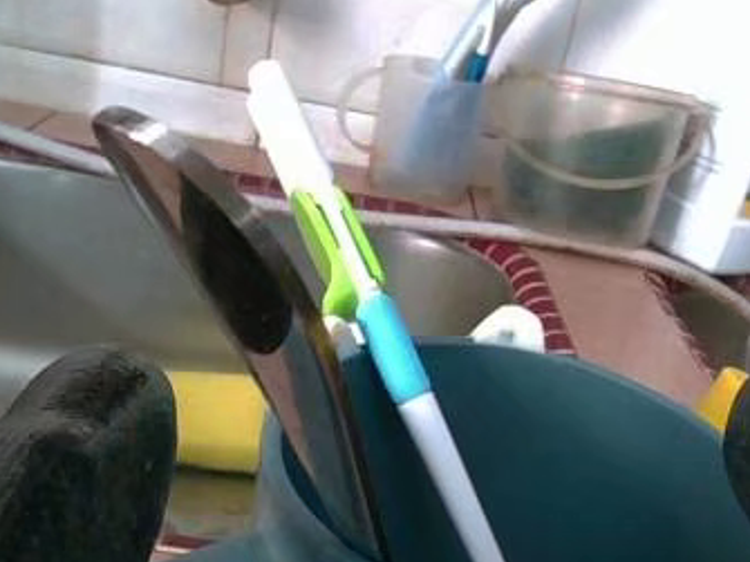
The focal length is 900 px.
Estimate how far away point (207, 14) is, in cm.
57.1
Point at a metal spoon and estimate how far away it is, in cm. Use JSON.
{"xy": [265, 307], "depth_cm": 10.8}
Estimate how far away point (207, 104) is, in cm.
59.3
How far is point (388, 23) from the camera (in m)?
0.574
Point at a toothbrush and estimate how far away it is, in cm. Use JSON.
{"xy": [330, 225], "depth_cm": 15.9}
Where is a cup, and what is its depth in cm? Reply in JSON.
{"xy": [419, 151], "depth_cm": 54.5}
